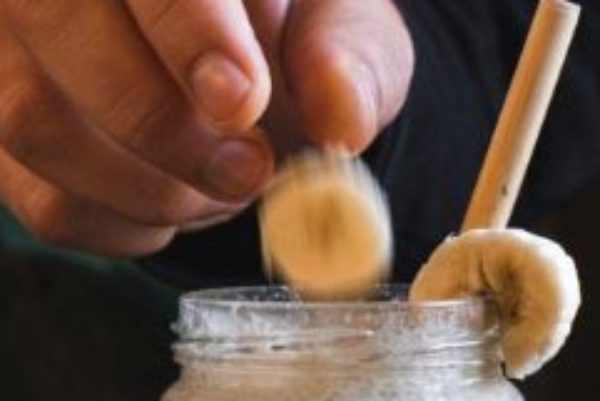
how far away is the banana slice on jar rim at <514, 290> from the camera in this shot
Approx. 28.7 inches.
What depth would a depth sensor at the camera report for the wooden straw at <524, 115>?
Approx. 29.1 inches.
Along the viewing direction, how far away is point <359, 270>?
Approx. 29.8 inches.
